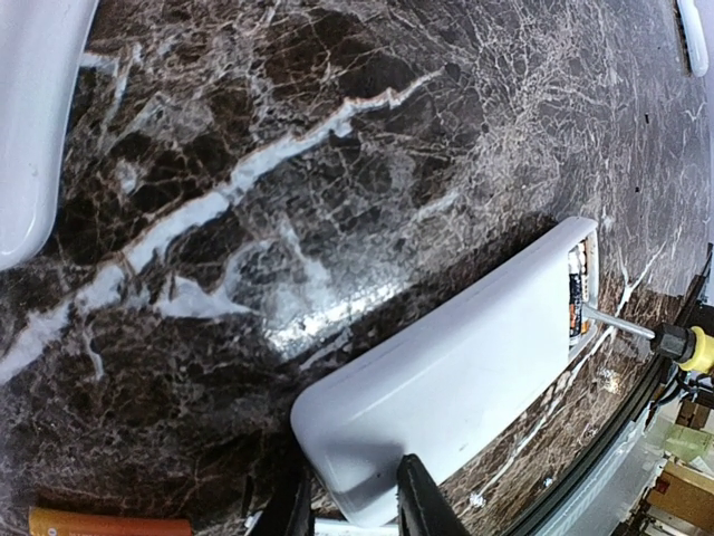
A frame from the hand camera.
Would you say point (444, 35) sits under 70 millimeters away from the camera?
no
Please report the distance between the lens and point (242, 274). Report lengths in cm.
Approximately 8.1 centimeters.
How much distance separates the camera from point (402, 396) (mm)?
Somewhere near 89 millimeters.
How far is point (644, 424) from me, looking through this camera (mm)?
About 326 millimeters from the camera.
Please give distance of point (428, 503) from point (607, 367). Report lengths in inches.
Just about 8.1 inches.
